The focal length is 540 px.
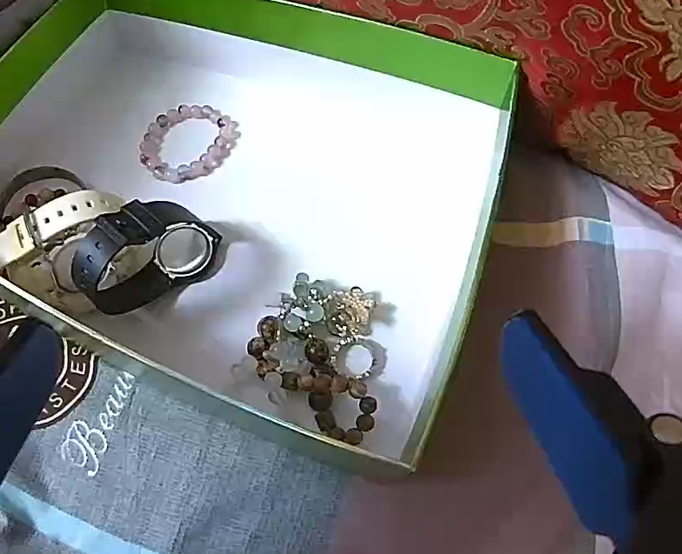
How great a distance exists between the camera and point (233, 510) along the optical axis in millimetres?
224

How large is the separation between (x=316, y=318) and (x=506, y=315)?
9.9 centimetres

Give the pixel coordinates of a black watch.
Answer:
(152, 256)

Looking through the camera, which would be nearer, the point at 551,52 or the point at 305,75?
the point at 551,52

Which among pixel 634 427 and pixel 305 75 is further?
pixel 305 75

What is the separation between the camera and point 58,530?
208mm

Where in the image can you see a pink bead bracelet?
(189, 145)

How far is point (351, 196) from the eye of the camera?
0.968ft

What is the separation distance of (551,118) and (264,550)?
25.9 centimetres

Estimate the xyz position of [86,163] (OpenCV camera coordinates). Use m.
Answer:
(-0.157, -0.066, 0.298)

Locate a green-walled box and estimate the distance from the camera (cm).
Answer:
(309, 22), 27.3 cm

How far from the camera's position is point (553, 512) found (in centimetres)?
22.0

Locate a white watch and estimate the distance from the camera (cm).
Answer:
(52,228), 21.4 cm

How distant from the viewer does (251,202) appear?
0.294m

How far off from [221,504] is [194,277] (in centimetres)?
11.7

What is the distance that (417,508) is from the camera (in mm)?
227

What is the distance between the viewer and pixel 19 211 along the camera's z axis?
277 mm

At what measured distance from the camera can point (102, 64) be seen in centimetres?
32.8

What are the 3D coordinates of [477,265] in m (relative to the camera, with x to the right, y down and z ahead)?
(0.052, -0.003, 0.201)

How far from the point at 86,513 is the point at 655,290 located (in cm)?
31.3

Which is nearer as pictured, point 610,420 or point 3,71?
point 610,420
